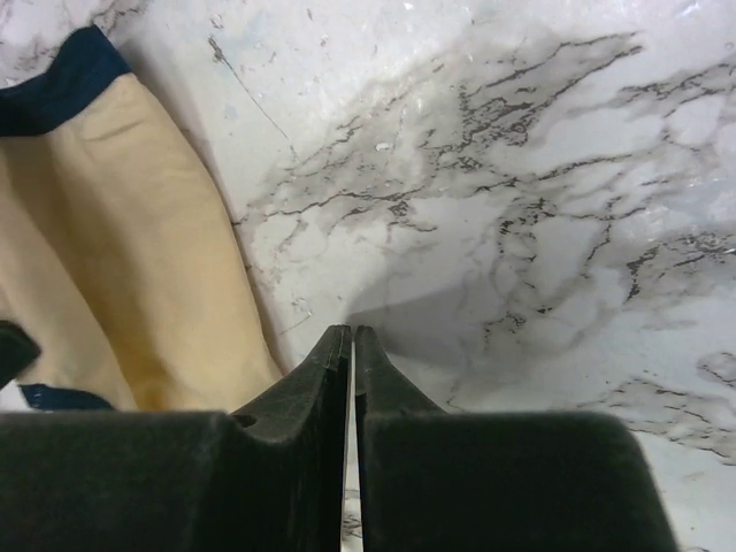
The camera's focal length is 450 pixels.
| camera range to the spot at pixel (119,220) | 15.2 centimeters |
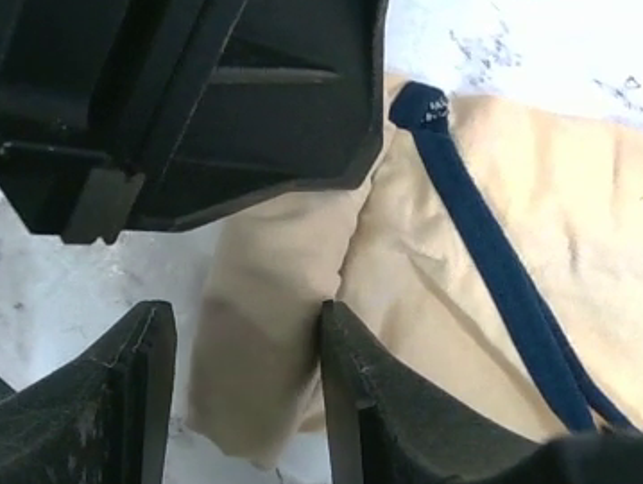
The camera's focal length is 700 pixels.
| camera range to the spot at pixel (350,244) | 16.6 centimeters |
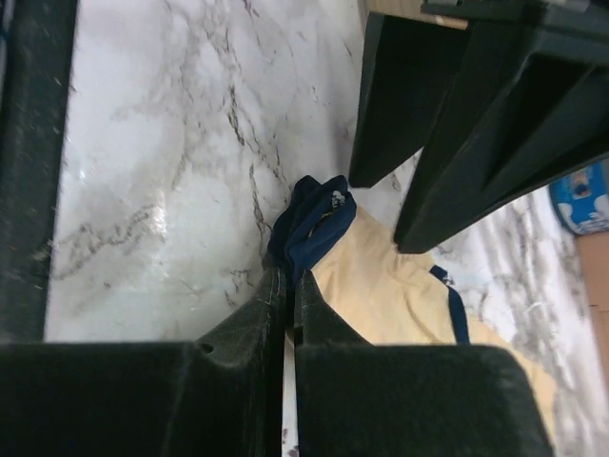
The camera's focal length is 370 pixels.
| camera range to the spot at pixel (181,231) | 15.3 centimeters |
